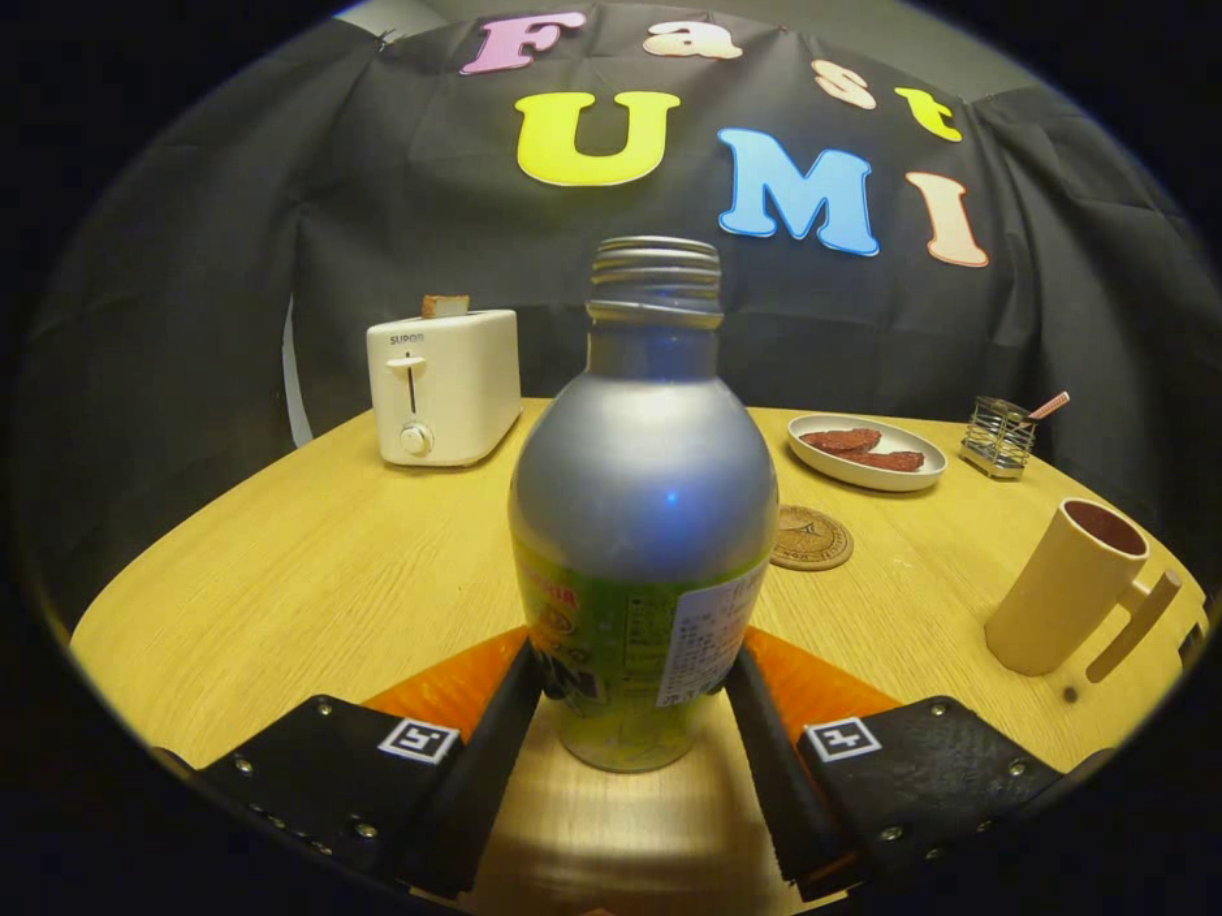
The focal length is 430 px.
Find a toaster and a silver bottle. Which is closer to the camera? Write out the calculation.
Toaster: at (441, 358), depth ≈ 33.4 cm
Silver bottle: at (643, 497), depth ≈ 7.7 cm
Comparison: 7.7 < 33.4
Closer: silver bottle
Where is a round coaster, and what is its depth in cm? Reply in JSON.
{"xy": [811, 543], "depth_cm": 29.9}
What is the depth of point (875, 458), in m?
0.437
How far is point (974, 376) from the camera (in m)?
0.798
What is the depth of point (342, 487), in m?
0.337
